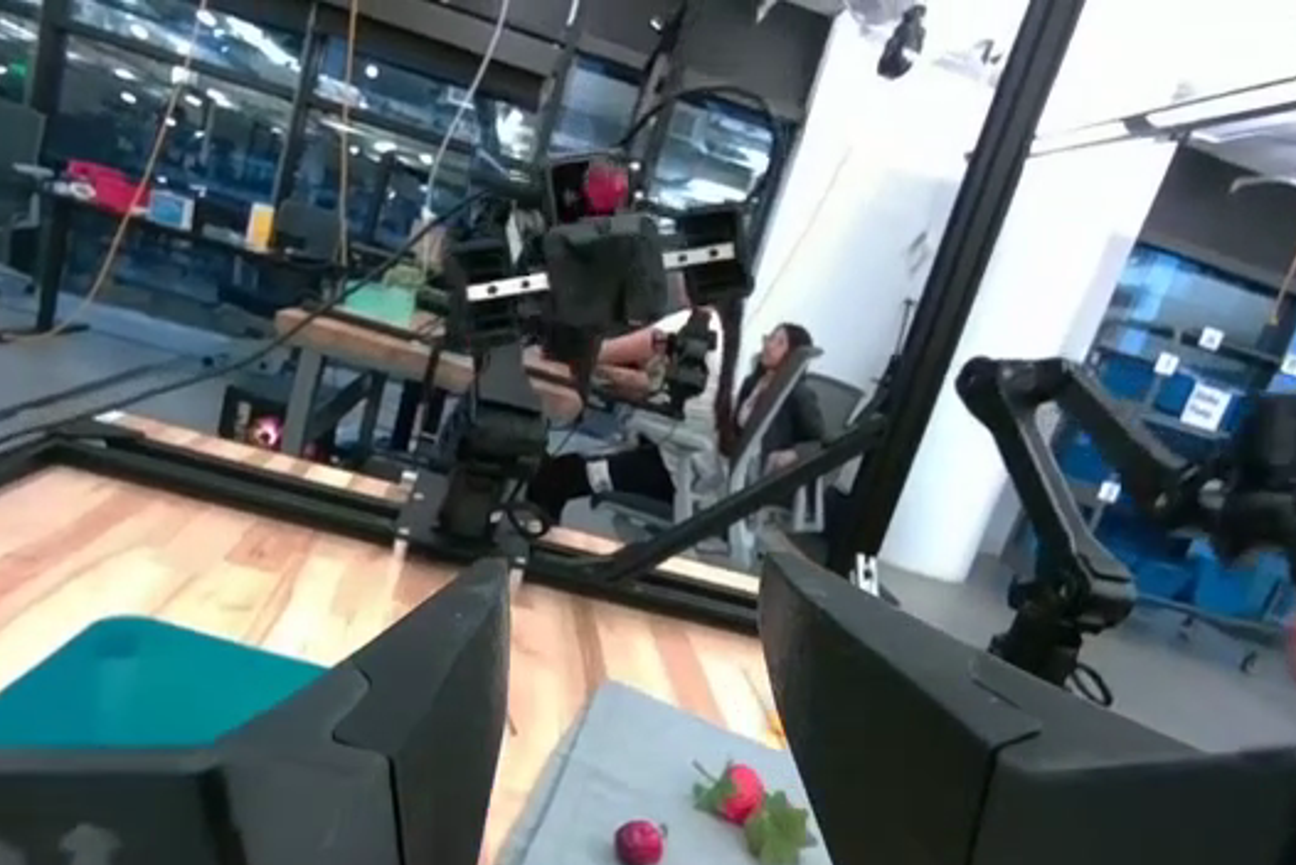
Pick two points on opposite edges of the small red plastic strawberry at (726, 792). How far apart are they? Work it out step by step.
True size ~ 4.1 cm
Edge pixels: (693, 789), (762, 796)
Size in the image = sqrt((762 - 693)**2 + (796 - 789)**2) = 69 px
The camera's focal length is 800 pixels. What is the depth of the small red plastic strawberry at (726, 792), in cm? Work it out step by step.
Depth = focal length * true size / size in the image = 800 * 4.1 / 69 = 47.5 cm
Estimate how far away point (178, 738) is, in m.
0.39
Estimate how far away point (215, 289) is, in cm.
389.6
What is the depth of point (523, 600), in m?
0.70
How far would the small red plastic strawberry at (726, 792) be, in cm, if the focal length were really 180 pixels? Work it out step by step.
Depth = focal length * true size / size in the image = 180 * 4.1 / 69 = 10.7 cm
